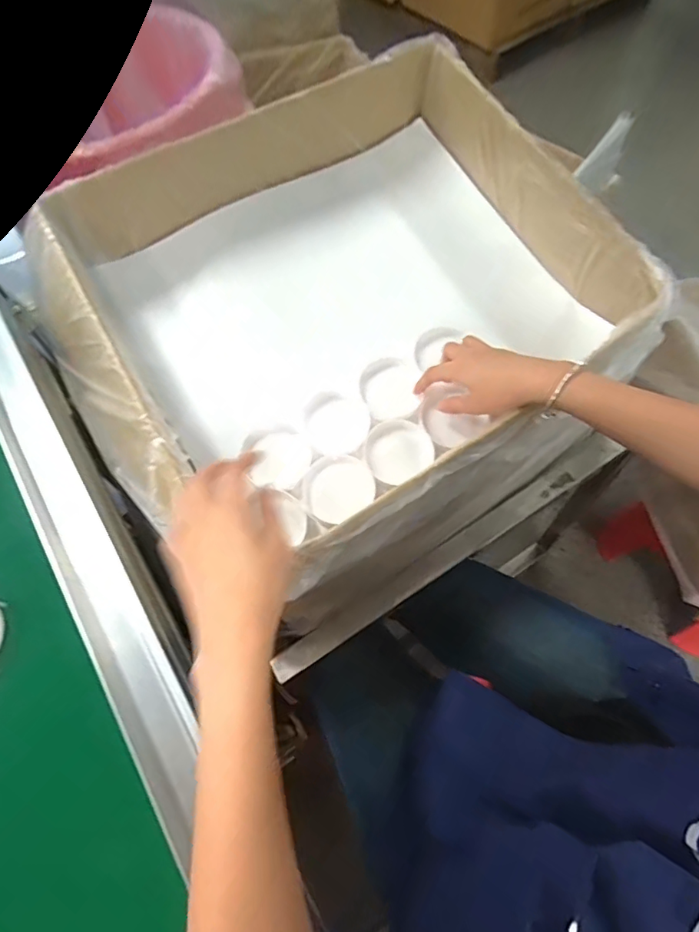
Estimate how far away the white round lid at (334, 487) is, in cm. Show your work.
Opposite edges: (301, 491), (376, 491)
Actual span ≈ 8.1 cm
Apparent span = 376 - 301 = 75 px
Focal length ≈ 510 px
Depth = focal length × actual span / apparent span = 510 × 8.1 / 75 = 55.1 cm
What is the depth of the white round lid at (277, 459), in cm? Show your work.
Opposite edges: (243, 450), (312, 450)
Actual span ≈ 7.8 cm
Apparent span = 312 - 243 = 69 px
Depth = focal length × actual span / apparent span = 510 × 7.8 / 69 = 57.7 cm
